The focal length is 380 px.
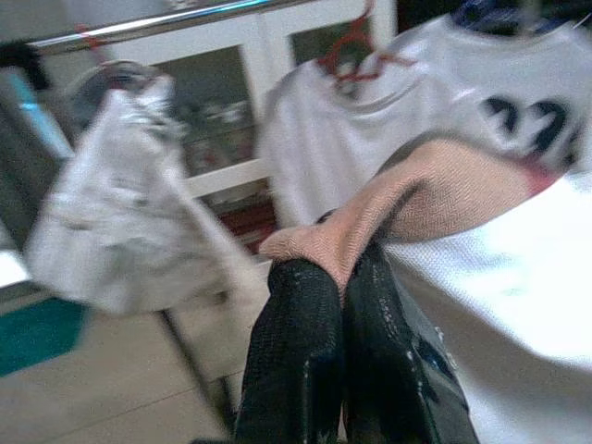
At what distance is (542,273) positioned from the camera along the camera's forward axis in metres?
0.104

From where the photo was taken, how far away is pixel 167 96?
497 millimetres

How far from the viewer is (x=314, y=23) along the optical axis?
94.4 cm

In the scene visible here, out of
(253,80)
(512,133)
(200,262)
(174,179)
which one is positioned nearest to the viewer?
(174,179)

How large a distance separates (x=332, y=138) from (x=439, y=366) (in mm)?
584

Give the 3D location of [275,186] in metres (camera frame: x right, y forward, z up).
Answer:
(-0.047, 0.739, 0.068)

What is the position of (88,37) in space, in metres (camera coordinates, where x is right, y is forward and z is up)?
(-0.241, 0.424, 0.210)

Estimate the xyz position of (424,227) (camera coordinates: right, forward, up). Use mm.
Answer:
(32, 95, -2)

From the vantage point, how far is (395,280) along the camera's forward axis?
0.074 metres

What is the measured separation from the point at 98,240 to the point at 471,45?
0.609m

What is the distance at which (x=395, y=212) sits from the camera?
94 mm

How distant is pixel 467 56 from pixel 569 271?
1.953 feet

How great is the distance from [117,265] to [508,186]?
0.459 m

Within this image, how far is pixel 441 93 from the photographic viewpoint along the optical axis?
0.515m

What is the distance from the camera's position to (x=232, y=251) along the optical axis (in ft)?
1.402

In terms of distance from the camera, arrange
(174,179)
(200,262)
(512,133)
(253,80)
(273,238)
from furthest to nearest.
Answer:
1. (253,80)
2. (512,133)
3. (200,262)
4. (174,179)
5. (273,238)

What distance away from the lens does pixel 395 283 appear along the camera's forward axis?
7.4cm

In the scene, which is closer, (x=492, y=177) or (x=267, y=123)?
(x=492, y=177)

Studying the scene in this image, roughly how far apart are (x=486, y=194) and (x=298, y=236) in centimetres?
5.1

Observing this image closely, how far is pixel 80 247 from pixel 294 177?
1.233ft

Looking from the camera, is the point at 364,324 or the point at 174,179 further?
the point at 174,179

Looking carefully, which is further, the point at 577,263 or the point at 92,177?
the point at 92,177

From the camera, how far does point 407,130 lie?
562 mm
